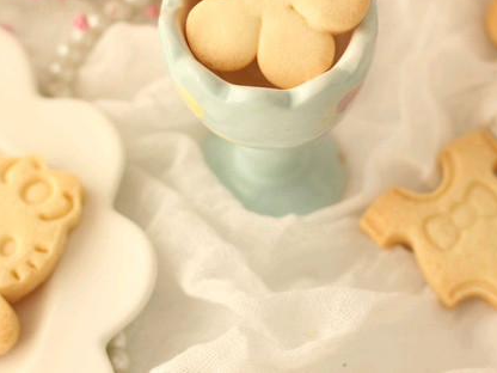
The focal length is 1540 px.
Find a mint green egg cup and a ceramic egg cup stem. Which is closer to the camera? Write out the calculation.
Mint green egg cup: at (269, 121), depth ≈ 36.2 cm
Ceramic egg cup stem: at (278, 175), depth ≈ 41.1 cm
Depths: 36.2 < 41.1
Closer to the camera: mint green egg cup
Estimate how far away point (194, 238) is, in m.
0.398
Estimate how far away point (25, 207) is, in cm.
39.2
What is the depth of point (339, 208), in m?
0.412
